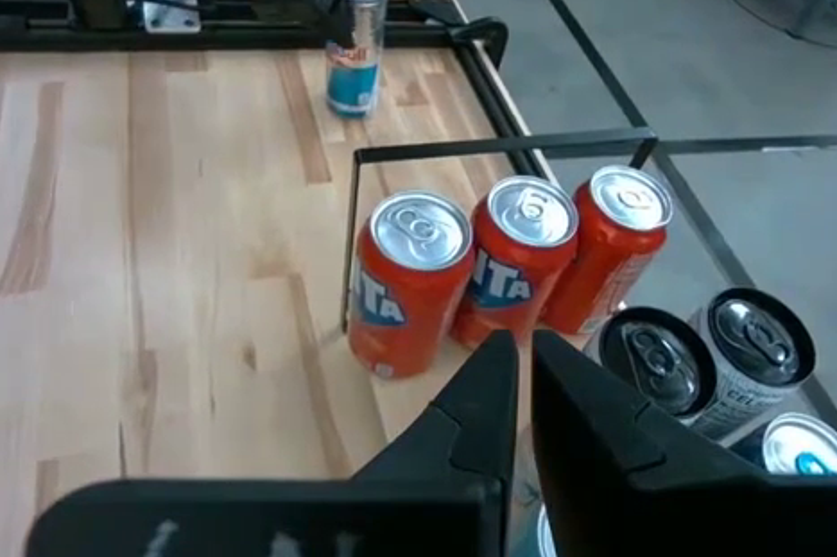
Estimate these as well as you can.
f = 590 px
Q1. If the camera image were flipped horizontally, on which side of the silver can near (753, 334) would the blue can near (355, 61) appear, right or left?
A1. right

Q2. In which direction, leftward or rightward from the camera, would a sideways sweep of the blue can near (355, 61) bring it into contact with the silver can near (753, 334)?
A2. rightward

